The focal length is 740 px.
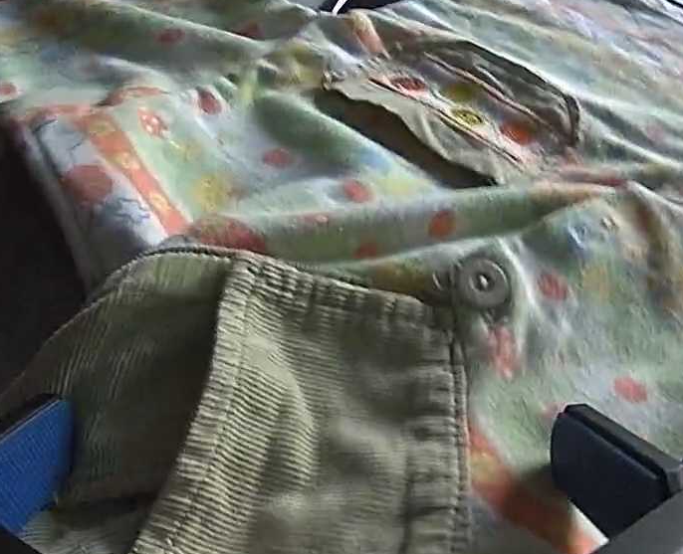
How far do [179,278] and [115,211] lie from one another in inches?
1.55

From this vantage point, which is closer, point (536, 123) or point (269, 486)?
point (269, 486)

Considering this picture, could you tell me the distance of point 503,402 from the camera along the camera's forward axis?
0.160 meters

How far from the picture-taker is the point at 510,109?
264mm

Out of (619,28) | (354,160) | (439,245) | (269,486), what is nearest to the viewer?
(269,486)

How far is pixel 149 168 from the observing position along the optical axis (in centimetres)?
20.4

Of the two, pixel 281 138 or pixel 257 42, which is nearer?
pixel 281 138

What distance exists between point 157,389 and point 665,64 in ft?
0.891

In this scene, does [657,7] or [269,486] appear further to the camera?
[657,7]

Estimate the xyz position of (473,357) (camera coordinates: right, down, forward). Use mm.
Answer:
(30, 18, 164)

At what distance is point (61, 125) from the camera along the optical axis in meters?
0.218

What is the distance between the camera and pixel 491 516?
144 millimetres

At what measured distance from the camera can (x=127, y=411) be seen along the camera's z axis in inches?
5.87

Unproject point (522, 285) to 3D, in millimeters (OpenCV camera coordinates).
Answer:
(44, 2, 177)

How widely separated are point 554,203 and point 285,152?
83mm

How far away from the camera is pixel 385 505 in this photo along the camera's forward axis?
5.73 inches

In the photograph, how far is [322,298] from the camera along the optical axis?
16.8cm

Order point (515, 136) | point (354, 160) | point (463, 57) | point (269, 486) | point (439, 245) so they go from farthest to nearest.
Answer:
point (463, 57)
point (515, 136)
point (354, 160)
point (439, 245)
point (269, 486)

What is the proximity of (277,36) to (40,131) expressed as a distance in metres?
0.104

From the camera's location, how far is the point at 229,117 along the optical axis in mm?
239

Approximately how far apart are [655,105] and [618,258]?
12.1 centimetres

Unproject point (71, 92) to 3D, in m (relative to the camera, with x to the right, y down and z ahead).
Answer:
(-0.095, -0.065, 0.243)

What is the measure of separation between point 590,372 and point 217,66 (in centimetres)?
16.9
